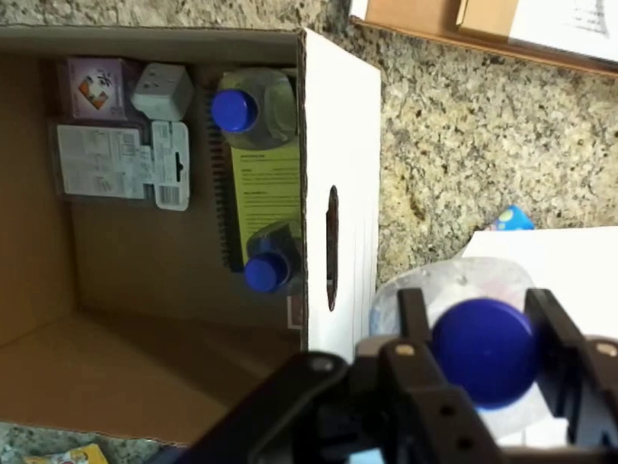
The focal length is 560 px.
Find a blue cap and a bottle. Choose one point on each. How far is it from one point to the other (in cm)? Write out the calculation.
Blue cap: at (484, 340), depth ≈ 15.1 cm
Bottle: at (273, 246), depth ≈ 45.5 cm
Difference across the image ≈ 12.1 cm
Depth difference = 45.5 - 15.1 = 30.4 cm
Total distance = √(difference across the image² + depth difference²) = √(12.1² + 30.4²) = 32.7 cm
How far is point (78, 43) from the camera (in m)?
0.44
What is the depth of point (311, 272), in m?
0.39
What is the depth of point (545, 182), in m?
0.60
